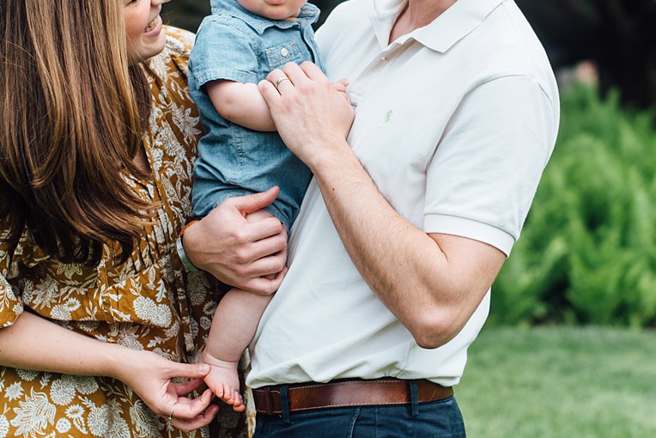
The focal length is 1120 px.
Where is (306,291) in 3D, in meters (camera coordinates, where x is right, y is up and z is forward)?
(-0.04, -0.13, 2.01)

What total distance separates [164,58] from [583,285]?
16.6 ft

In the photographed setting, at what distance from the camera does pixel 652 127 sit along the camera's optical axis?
11802 mm

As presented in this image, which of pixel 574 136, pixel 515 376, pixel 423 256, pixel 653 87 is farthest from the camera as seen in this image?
pixel 653 87

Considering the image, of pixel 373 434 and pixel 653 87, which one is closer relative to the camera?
pixel 373 434

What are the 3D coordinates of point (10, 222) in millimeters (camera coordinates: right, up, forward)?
(-558, -5, 2002)

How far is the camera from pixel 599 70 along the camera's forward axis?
12.6 m

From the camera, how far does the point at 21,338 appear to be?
202cm

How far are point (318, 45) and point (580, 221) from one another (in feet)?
17.0

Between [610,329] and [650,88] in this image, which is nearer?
[610,329]

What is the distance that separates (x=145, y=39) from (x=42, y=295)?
51 cm

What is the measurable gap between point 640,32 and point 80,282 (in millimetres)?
11074

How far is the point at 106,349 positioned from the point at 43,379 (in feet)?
0.51

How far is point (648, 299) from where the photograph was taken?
266 inches

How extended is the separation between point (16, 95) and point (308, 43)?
649 mm

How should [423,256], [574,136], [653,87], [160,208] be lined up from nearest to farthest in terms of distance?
[423,256] < [160,208] < [574,136] < [653,87]

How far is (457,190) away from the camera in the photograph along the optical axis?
1.84m

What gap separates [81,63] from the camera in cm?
192

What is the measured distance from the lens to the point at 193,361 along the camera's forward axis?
2.24 metres

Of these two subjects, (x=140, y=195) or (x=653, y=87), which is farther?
(x=653, y=87)

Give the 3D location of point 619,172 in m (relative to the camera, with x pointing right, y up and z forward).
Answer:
(2.06, 0.33, 7.85)

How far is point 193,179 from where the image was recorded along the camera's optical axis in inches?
86.5

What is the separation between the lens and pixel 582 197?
7689mm
